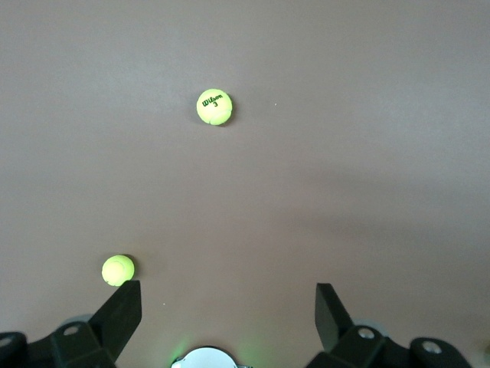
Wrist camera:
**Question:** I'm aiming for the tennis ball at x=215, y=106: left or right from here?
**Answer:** left

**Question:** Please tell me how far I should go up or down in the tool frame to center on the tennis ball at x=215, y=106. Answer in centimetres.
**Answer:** 17.8 centimetres up

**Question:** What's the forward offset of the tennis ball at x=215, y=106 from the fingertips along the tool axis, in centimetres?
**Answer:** 40.9 centimetres

